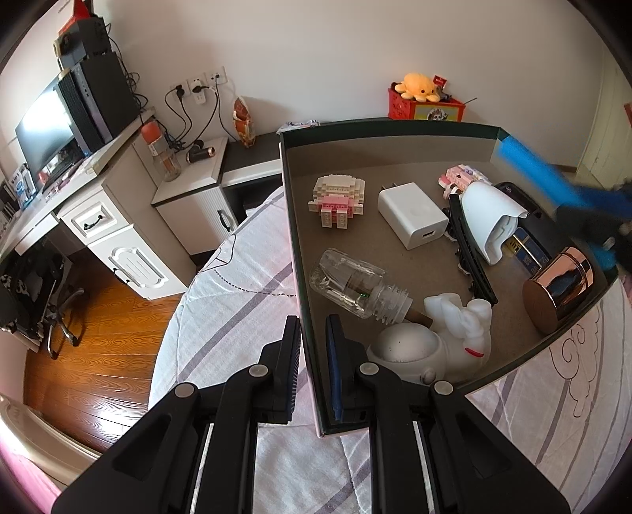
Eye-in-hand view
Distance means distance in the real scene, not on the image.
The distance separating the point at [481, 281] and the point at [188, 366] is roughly 21.1 cm.
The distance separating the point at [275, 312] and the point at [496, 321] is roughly 16.1 cm.
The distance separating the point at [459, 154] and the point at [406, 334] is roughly 25.1 cm.
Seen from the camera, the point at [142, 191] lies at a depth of 72.9 cm.
